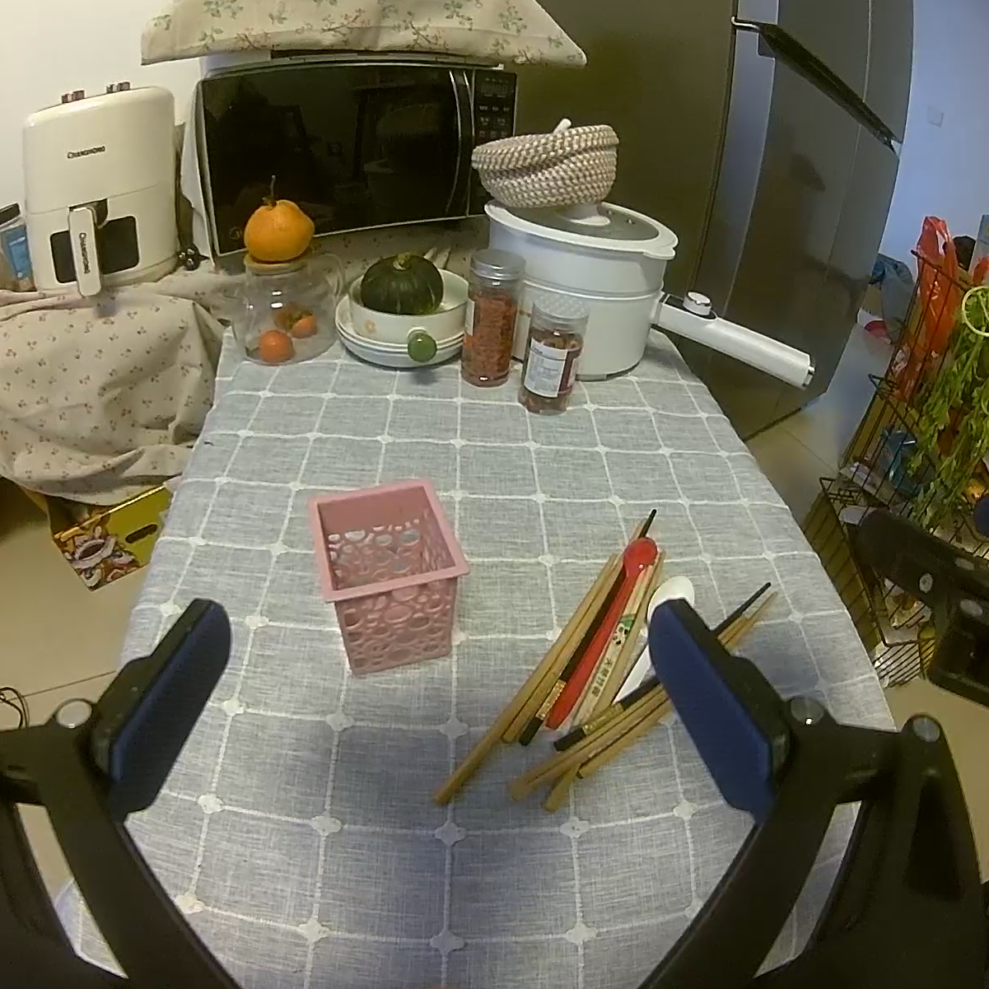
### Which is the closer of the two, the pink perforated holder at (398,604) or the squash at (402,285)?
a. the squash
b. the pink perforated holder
b. the pink perforated holder

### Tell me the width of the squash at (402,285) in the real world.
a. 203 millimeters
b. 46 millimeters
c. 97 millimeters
c. 97 millimeters

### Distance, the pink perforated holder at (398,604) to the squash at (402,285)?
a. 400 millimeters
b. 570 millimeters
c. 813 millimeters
a. 400 millimeters

